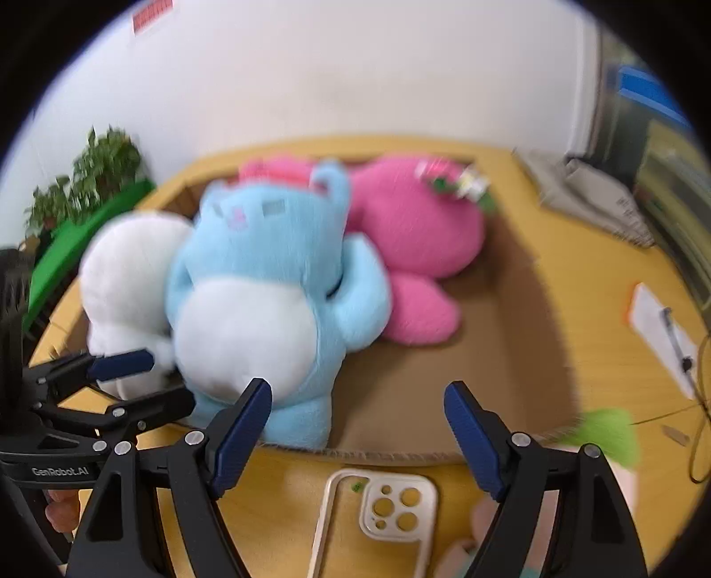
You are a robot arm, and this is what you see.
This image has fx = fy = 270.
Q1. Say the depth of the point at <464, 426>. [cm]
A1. about 8.8 centimeters

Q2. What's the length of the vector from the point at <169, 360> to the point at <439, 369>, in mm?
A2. about 226 millimeters

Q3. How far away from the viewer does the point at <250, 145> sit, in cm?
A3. about 74.7 centimeters

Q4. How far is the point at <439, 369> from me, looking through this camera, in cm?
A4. about 20.9 centimeters

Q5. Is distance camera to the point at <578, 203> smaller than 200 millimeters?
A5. nope

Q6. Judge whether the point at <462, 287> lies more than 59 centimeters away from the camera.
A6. nope

